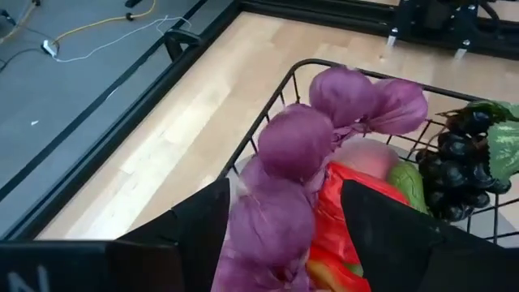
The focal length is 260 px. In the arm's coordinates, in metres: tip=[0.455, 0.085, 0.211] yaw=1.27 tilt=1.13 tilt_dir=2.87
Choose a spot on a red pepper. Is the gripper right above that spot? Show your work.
Red pepper: at (331, 219)
Spot straight below the gripper: (286, 221)
Error right in the picture ≈ 0.030 m
Error up in the picture ≈ 0.020 m
Picture right, in the arm's axes = (cos(yaw), sin(yaw)) = (cos(1.27), sin(1.27)) = (0.296, 0.955)
Picture up, in the arm's axes = (-sin(yaw), cos(yaw)) = (-0.955, 0.296)
Move = error right × picture right + error up × picture up = 0.030 × (0.296, 0.955) + 0.020 × (-0.955, 0.296) = (-0.010, 0.035) m
Target = tip + move = (0.455, 0.085) + (-0.010, 0.035) = (0.445, 0.120) m
Length of the move = √((-0.010)² + 0.035²) = 0.036 m
Lined up (within 0.02 m)? 0.036 ≥ 0.02, so no
